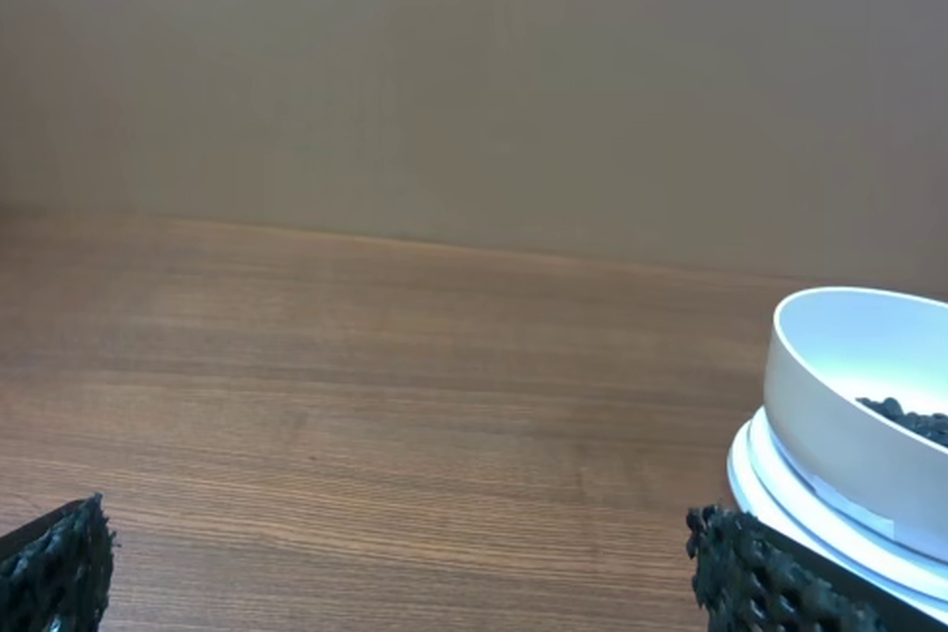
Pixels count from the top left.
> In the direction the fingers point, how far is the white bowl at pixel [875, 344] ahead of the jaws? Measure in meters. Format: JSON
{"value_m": 0.246}
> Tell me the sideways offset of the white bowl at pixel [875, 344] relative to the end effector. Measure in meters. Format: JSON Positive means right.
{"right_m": 0.263}
